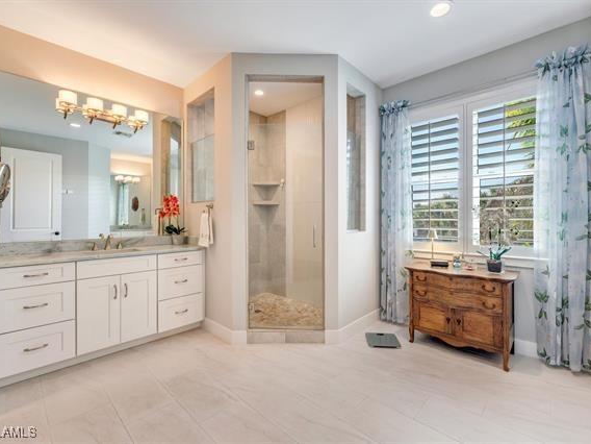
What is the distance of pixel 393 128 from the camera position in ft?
11.5

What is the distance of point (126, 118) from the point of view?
3.26 m

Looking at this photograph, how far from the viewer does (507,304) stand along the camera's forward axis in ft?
8.26

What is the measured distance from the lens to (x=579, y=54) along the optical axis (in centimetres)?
244

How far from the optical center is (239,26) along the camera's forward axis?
2.58 meters

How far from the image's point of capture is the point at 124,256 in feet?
9.17

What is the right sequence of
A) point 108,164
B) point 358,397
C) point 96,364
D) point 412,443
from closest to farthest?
point 412,443 → point 358,397 → point 96,364 → point 108,164

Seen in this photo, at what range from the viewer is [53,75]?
284 centimetres

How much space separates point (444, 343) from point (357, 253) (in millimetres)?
1179

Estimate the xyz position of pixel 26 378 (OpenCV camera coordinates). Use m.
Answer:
(-2.01, 1.17, 2.36)

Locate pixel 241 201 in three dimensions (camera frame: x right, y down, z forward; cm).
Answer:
(-52, -20, 305)

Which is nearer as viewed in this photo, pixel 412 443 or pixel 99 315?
pixel 412 443

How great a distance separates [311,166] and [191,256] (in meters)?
1.57

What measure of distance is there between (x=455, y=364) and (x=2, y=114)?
14.0ft

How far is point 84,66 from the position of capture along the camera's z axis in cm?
301

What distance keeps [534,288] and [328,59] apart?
9.07ft

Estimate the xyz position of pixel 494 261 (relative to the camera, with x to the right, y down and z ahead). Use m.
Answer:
(1.74, 0.34, 2.75)

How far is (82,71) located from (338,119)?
97.8 inches

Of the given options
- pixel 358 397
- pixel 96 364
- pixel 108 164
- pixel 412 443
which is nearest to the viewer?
pixel 412 443

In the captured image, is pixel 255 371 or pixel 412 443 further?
pixel 255 371

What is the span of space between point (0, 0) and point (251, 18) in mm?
1810

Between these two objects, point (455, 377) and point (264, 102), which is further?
point (264, 102)

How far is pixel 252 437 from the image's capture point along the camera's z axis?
1.80 metres
